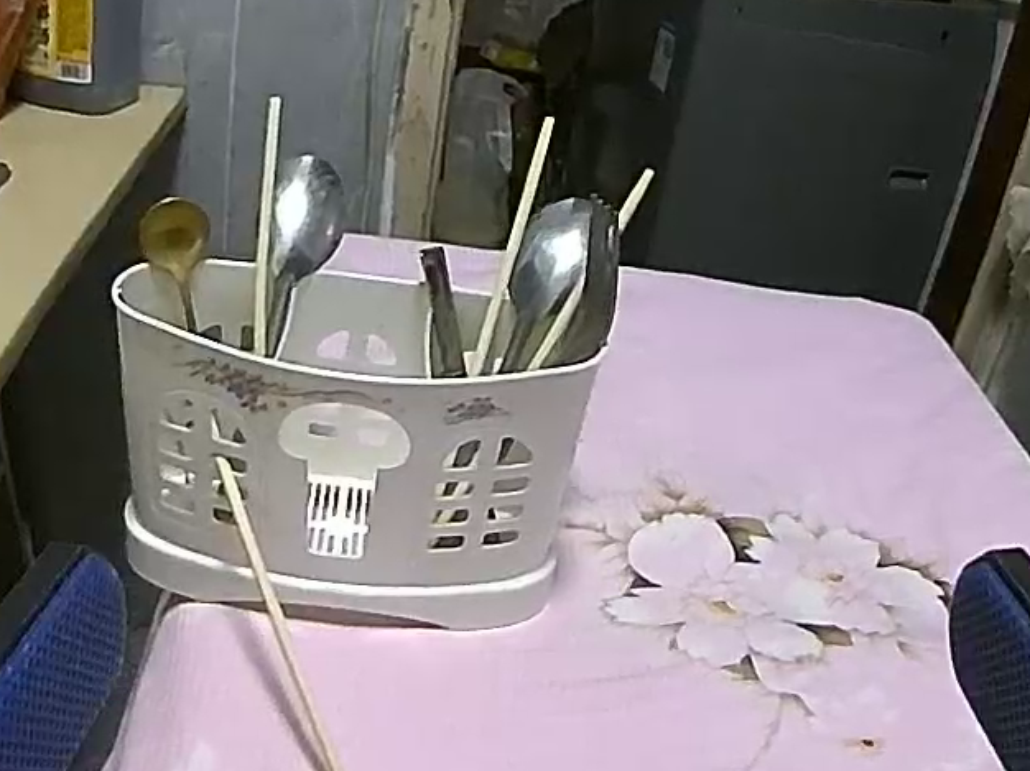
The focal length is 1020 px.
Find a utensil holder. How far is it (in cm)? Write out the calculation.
Position in the image: (450, 543)
Endpoints: (126, 417), (570, 469)
Size in pixels = sqrt((570 - 126)**2 + (469 - 417)**2) = 447 px
Physical size ~ 17.5 cm
Distance from the camera = focal length * physical size / size in pixels = 1020 * 17.5 / 447 = 39.9 cm
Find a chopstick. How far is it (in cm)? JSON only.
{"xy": [229, 484], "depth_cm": 36.0}
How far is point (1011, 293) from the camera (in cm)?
106.9
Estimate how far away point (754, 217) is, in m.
1.469
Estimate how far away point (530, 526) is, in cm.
40.3
